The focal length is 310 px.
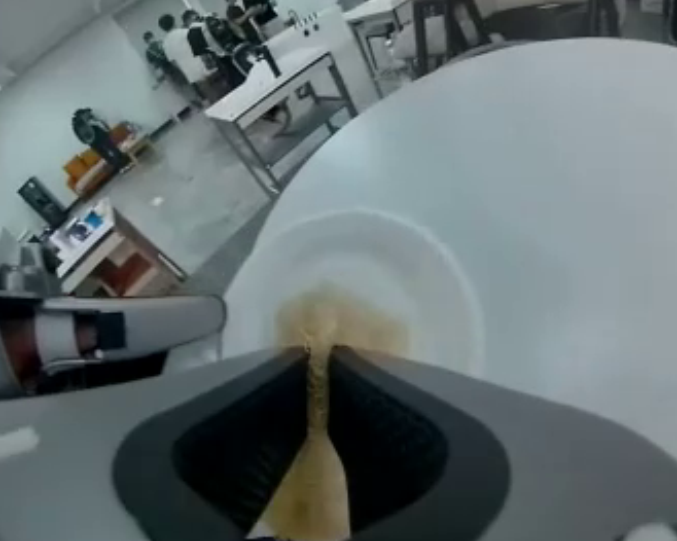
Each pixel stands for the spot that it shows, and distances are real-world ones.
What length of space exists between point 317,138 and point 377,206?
206.0 cm

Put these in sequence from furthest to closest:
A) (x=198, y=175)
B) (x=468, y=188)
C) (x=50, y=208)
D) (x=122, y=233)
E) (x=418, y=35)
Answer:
(x=50, y=208) > (x=198, y=175) > (x=122, y=233) > (x=418, y=35) > (x=468, y=188)

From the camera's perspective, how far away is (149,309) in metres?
0.162

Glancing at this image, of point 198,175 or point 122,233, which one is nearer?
point 122,233

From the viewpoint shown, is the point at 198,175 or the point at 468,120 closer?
the point at 468,120

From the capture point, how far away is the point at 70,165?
14.240 ft

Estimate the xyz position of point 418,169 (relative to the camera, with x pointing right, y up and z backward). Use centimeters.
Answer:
(7.2, 8.7, -25.9)

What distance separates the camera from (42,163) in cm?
411.9

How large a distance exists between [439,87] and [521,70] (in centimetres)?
9.6

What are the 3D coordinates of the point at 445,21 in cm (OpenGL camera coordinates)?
(35.1, 75.6, -74.5)

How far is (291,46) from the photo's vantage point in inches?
140.44

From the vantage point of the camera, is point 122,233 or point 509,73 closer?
point 509,73

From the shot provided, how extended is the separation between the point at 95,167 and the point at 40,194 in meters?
1.382

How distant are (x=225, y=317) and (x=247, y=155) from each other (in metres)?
1.577

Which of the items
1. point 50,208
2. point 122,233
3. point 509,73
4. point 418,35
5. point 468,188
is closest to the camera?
point 468,188

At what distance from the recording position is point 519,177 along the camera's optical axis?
0.680 ft

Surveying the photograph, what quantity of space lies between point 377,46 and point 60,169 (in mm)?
5985

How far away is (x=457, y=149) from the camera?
25.2 cm

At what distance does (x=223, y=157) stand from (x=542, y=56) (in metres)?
3.311

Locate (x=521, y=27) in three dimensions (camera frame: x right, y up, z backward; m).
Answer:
(1.020, 1.239, -1.207)

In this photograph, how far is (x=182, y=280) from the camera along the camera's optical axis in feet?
5.232

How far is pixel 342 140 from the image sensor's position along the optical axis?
336 millimetres

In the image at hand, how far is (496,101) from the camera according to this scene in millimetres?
259
